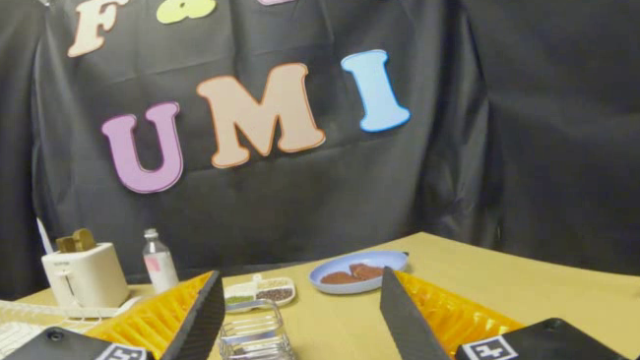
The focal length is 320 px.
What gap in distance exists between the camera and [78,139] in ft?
2.996

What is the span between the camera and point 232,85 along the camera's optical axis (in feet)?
3.325

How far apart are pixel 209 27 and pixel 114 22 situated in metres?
0.427

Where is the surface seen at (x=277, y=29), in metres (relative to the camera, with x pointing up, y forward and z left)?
(0.616, 1.027, 0.150)

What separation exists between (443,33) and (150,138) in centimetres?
111.1

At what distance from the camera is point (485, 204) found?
0.970m

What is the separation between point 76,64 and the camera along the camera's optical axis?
0.912 meters

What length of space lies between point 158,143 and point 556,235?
1.327 m

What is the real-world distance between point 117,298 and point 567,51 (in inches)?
54.52

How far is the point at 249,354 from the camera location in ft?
1.013

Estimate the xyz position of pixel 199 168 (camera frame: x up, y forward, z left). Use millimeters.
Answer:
(37, 995, 390)

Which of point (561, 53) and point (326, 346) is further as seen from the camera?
point (561, 53)

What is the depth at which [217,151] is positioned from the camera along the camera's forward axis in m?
1.000

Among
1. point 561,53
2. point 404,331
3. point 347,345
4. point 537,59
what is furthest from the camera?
point 537,59

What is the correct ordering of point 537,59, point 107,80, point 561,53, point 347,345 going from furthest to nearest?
point 107,80
point 537,59
point 561,53
point 347,345

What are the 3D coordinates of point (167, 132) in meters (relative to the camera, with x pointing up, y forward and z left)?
(0.175, 0.984, 0.509)

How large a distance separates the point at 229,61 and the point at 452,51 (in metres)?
0.796

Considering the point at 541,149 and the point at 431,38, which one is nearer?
the point at 541,149

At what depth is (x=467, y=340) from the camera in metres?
0.085

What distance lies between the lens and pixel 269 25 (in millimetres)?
1025

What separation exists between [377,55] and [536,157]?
2.163ft

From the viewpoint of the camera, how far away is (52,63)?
0.864 metres

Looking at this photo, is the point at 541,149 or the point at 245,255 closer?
the point at 541,149
